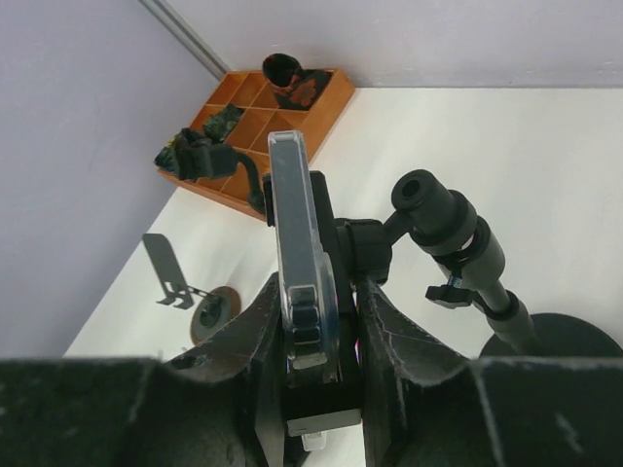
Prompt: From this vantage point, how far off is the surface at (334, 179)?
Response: around 60.0cm

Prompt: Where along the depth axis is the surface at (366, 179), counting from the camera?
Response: around 56.3cm

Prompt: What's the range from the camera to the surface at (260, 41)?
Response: around 74.5cm

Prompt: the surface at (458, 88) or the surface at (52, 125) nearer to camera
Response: the surface at (458, 88)

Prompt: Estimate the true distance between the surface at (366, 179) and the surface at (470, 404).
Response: around 53.6cm

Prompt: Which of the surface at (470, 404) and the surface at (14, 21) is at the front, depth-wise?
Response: the surface at (470, 404)

